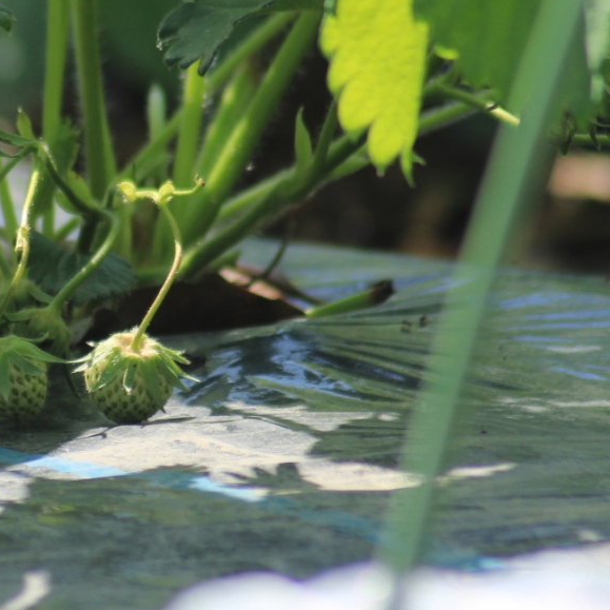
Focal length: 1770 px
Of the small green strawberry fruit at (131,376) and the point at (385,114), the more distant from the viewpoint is the small green strawberry fruit at (131,376).
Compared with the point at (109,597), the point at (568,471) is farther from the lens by 4.3 cm.
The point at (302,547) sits 27.5 cm from the camera.
